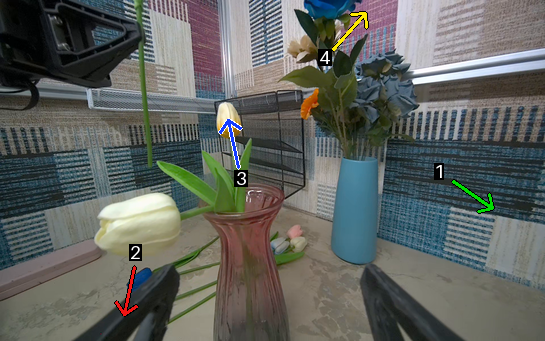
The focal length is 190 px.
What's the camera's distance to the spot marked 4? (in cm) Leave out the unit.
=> 48.3
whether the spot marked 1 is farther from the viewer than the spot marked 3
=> Yes
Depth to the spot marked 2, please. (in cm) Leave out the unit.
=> 6.3
